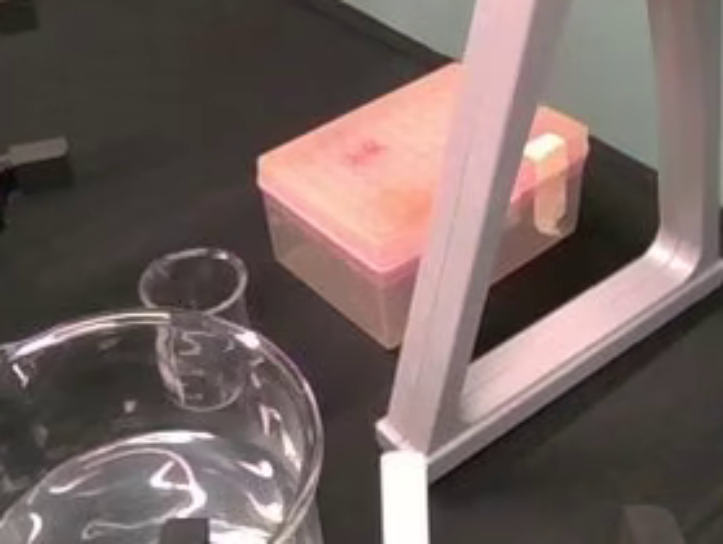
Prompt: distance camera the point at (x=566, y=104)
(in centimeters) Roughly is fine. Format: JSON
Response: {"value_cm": 93}

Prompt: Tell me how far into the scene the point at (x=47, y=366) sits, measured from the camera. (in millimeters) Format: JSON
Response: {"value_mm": 258}

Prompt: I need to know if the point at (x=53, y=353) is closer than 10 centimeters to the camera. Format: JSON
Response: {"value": false}

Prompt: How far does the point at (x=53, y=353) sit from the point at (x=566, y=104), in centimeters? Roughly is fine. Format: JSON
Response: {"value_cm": 75}

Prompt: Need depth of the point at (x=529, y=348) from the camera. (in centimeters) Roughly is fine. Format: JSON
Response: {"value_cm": 38}

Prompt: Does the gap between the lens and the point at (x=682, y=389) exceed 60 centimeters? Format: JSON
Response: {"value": false}

